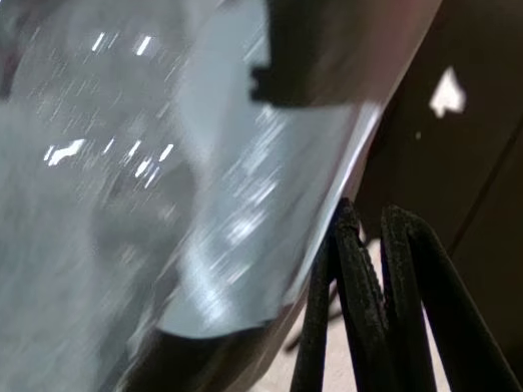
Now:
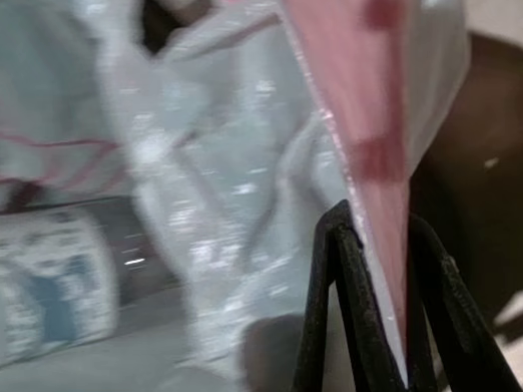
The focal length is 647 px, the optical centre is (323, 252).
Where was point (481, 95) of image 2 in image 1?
out of view
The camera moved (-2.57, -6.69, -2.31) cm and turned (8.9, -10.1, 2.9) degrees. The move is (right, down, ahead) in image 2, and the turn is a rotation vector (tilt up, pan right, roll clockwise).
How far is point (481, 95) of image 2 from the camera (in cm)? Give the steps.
In image 1: out of view, so can't triangulate
Depth by eye ≈ 37.1 cm
